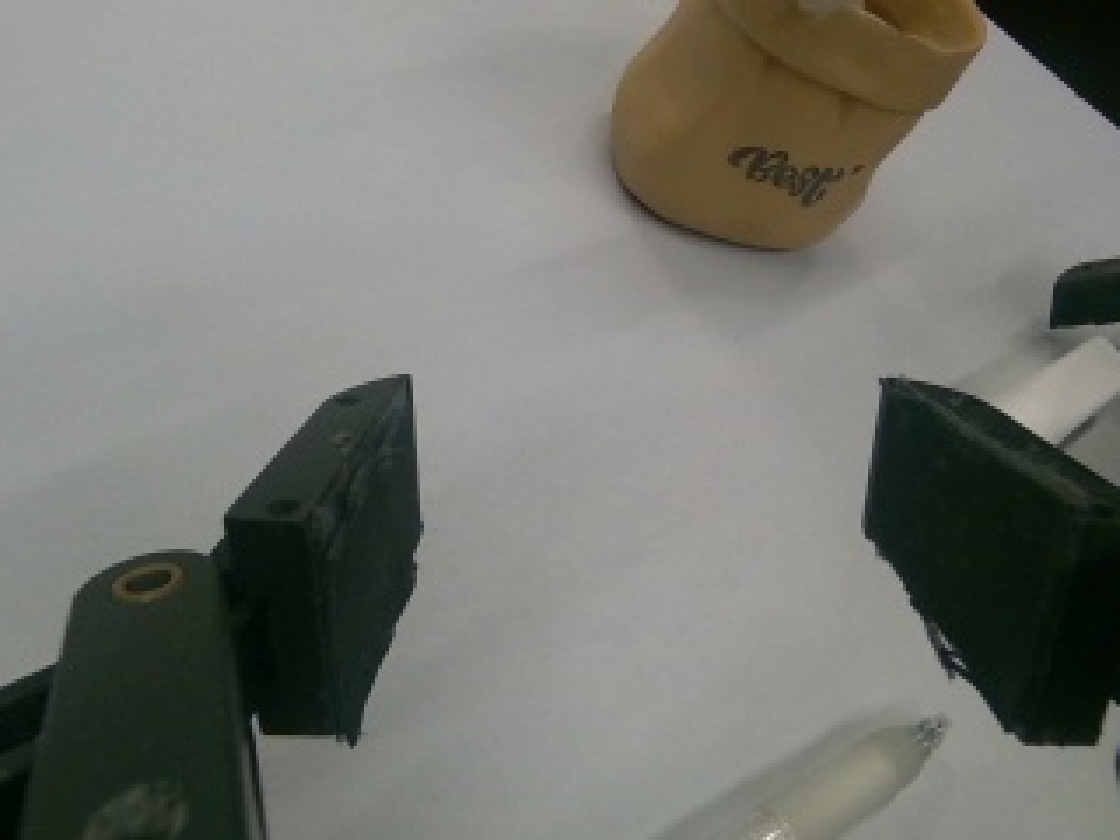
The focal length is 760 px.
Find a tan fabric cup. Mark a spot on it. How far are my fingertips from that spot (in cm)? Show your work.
Where the fingertips would meet: pixel (634, 433), depth ≈ 11.2 cm
Tan fabric cup: pixel (789, 113), depth ≈ 20.1 cm
Ahead = object depth - fingertip depth = 20.1 - 11.2 = 8.9 cm
Right of the fingertips ≈ 4.9 cm
Down from the fingertips ≈ -8.3 cm
Distance = sqrt(ahead^2 + right^2 + down^2) = sqrt(8.9^2 + 4.9^2 + (-8.3)^2) = 13.1 cm
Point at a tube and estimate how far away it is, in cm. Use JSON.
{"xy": [1051, 383], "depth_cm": 22.8}
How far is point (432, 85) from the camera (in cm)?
23.6
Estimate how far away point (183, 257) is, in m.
0.171
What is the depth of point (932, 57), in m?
0.190
